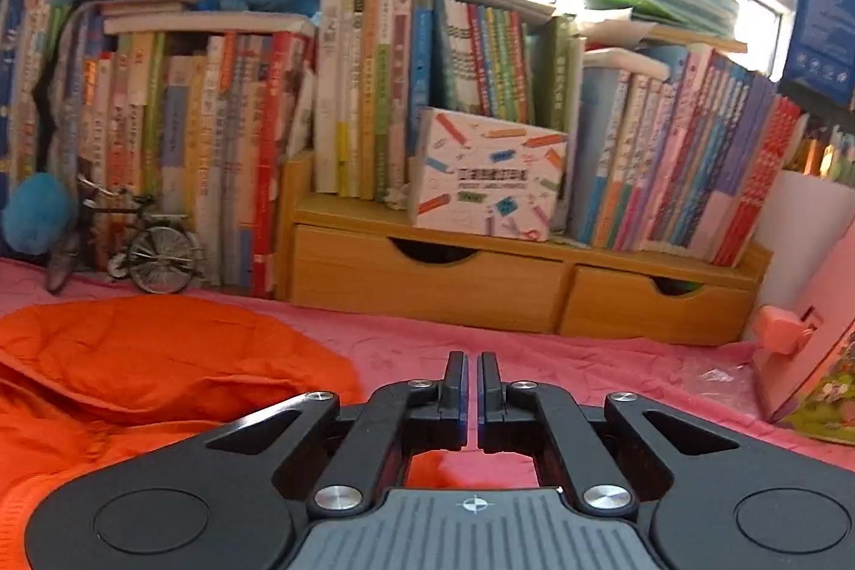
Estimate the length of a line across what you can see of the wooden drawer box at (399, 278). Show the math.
Real size ≈ 22.8 cm
Endpoints: (294, 264), (558, 300)
Apparent size = √((558 - 294)² + (300 - 264)²) = 266 px
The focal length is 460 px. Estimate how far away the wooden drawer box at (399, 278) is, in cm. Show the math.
Distance from the camera = focal length × real size / apparent size = 460 × 22.8 / 266 = 39.4 cm
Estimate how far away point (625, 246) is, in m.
0.41
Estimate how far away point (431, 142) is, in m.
0.34
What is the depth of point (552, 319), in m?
0.40
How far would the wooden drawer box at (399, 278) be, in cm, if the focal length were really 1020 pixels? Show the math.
Distance from the camera = focal length × real size / apparent size = 1020 × 22.8 / 266 = 87.4 cm
